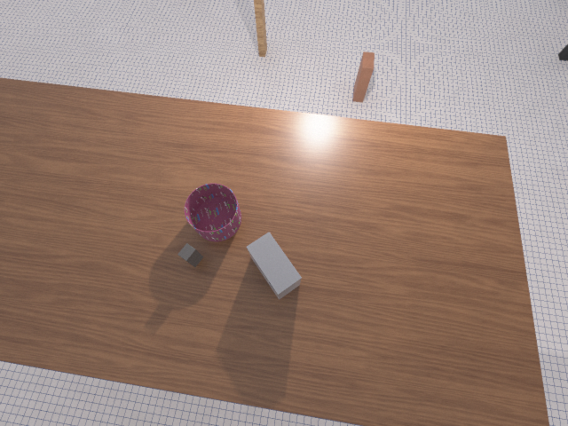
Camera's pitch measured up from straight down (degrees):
22
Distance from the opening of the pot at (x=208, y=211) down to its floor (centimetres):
7.4
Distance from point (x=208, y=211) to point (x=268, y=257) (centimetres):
23.9
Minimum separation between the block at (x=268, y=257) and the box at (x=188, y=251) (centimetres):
11.9
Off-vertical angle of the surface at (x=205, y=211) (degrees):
90
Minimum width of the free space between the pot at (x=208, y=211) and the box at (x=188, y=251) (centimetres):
3.7
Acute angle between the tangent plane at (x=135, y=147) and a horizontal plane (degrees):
0
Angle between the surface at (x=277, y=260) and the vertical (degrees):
90
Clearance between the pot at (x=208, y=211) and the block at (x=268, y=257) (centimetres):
7.4
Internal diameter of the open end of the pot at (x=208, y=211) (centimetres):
12.3
